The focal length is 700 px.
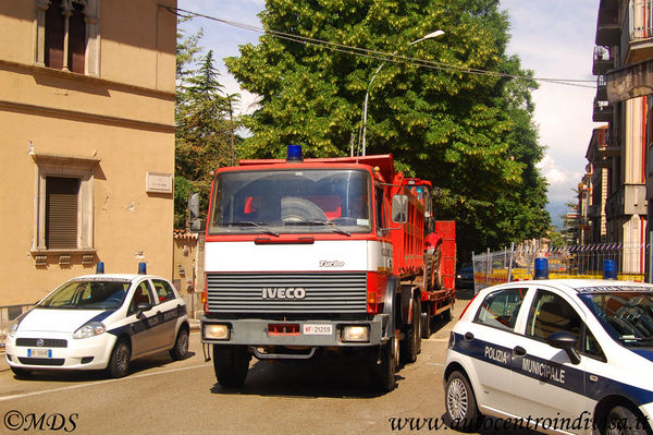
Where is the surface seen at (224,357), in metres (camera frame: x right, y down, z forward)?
(-1.35, 1.85, 9.27)

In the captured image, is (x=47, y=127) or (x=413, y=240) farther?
(x=47, y=127)

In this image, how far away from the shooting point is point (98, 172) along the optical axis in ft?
57.7

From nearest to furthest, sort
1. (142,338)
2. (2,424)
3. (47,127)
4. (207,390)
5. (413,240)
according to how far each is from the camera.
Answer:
(2,424), (207,390), (142,338), (413,240), (47,127)

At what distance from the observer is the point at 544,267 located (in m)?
8.52

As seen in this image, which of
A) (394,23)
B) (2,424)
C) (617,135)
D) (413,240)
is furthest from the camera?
(617,135)

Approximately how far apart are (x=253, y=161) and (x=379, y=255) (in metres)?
2.56

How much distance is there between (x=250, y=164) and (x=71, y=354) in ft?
12.3

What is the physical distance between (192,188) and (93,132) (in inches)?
776

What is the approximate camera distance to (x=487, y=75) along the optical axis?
25906 mm

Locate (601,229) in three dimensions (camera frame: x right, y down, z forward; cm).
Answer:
(1943, 85, 4941)

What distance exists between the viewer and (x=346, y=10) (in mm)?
25203

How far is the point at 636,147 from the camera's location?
27359 millimetres

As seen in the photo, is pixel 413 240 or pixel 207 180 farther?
pixel 207 180

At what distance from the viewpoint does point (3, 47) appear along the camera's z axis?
52.2 ft

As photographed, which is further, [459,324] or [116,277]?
[116,277]

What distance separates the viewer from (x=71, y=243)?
17219mm

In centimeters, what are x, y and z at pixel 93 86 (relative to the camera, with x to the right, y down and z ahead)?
(-585, -327, 1750)

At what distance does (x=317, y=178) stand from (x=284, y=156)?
52.4 feet

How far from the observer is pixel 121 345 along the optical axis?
1073 cm

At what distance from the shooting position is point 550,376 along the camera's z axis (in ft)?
19.4

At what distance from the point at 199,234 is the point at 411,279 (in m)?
10.0

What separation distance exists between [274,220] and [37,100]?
1014 centimetres
